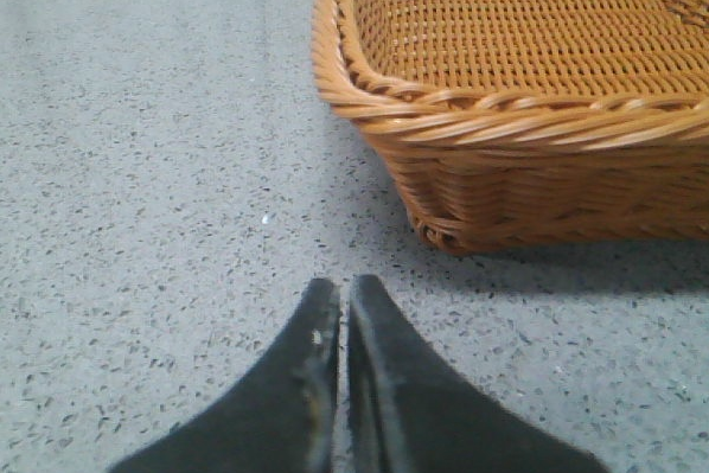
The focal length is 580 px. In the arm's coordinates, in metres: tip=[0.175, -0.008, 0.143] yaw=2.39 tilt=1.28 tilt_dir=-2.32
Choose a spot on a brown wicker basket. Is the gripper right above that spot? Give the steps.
Brown wicker basket: pixel (519, 121)
Going straight down, the gripper lands at: (334, 456)
Gap right in the picture: about 0.041 m
Gap up in the picture: about 0.044 m
Picture right, in the arm's axes = (cos(yaw), sin(yaw)) = (cos(2.39), sin(2.39)) = (-0.731, 0.683)
Picture up, in the arm's axes = (-sin(yaw), cos(yaw)) = (-0.683, -0.731)
Move = gap right * picture right + gap up * picture up = 0.041 * (-0.731, 0.683) + 0.044 * (-0.683, -0.731) = (-0.060, -0.004) m
Target = tip + move = (0.175, -0.008) + (-0.060, -0.004) = (0.115, -0.012) m
Length of the move = sqrt((-0.060)^2 + (-0.004)^2) = 0.060 m
Lined up (within 0.02 m)? 0.060 >= 0.02, so no
